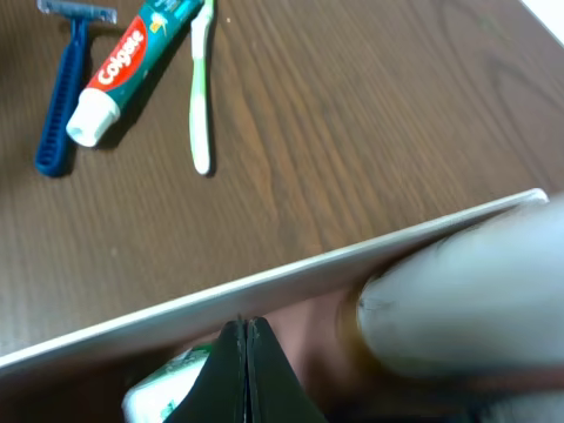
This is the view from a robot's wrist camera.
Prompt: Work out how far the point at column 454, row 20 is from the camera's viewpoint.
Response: 34.5 cm.

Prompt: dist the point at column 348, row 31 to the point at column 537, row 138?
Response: 16.5 cm.

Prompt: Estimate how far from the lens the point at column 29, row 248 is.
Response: 16.5 cm.

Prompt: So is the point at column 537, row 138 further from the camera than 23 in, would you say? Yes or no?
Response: No.

